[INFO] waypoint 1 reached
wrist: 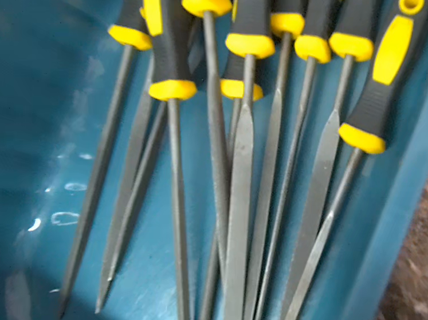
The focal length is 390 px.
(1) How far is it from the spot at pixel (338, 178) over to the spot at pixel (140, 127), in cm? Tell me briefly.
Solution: approx 9.0 cm
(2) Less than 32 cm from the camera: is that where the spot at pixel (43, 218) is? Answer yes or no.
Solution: Yes
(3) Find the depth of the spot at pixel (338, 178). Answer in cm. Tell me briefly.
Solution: Maybe 13.6 cm.
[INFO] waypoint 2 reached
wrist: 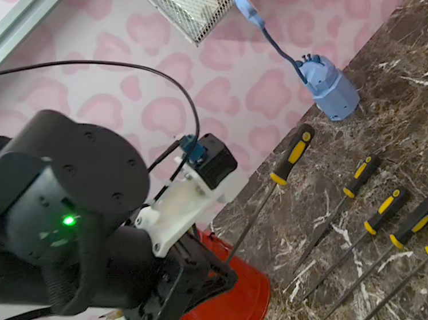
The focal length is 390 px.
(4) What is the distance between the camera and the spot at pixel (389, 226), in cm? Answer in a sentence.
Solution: I'd say 39.5 cm.
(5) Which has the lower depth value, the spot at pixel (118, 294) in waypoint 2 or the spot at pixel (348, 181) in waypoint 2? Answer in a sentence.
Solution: The nearer one is the spot at pixel (118, 294) in waypoint 2.
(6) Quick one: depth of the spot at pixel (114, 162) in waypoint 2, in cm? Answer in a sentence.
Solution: It's 25.1 cm away.
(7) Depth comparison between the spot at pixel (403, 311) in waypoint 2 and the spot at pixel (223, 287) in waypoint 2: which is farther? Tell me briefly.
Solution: The spot at pixel (223, 287) in waypoint 2, by depth.
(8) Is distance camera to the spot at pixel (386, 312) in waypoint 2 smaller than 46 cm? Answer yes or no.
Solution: Yes
